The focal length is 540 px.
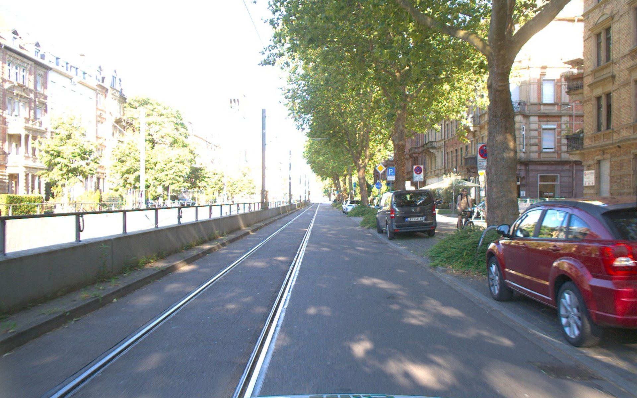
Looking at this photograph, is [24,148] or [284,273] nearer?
[284,273]

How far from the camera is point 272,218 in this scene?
128 feet

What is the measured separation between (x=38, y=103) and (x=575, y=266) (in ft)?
205

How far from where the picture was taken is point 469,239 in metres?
12.8

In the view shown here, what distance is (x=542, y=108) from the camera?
153ft

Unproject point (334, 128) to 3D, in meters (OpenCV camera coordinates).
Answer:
(0.99, -5.91, 49.40)

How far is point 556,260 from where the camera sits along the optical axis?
6.42 m

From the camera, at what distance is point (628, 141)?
2753 centimetres

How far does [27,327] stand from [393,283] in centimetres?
660

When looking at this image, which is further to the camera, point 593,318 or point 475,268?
point 475,268

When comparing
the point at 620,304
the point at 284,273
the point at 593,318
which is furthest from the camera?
the point at 284,273

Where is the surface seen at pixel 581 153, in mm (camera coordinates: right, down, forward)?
(15986, -2492, 33264)

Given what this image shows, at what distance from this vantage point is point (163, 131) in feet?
259

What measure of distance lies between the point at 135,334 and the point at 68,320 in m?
1.01

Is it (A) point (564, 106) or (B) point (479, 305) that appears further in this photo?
(A) point (564, 106)

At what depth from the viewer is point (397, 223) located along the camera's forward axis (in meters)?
20.9

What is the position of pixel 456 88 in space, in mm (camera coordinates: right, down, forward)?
(7476, -5744, 30170)

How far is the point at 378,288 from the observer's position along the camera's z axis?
10226 millimetres

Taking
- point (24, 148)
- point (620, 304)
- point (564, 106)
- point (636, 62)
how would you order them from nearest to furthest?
point (620, 304)
point (636, 62)
point (564, 106)
point (24, 148)

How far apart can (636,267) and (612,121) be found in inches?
1108

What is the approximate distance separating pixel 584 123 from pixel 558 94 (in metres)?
15.1

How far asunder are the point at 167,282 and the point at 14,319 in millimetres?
4350

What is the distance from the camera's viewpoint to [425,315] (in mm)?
7858
